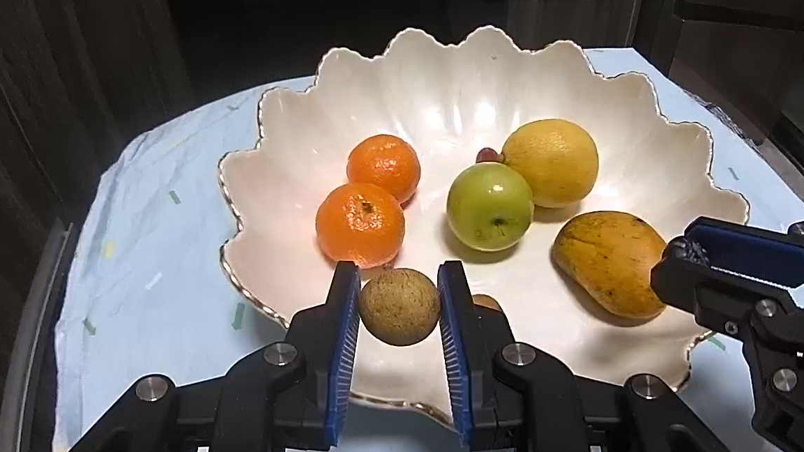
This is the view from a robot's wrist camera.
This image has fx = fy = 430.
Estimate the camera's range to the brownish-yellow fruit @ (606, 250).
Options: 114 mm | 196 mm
196 mm
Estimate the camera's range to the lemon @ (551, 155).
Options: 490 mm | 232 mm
232 mm
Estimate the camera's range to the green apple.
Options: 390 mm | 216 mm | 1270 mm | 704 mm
216 mm
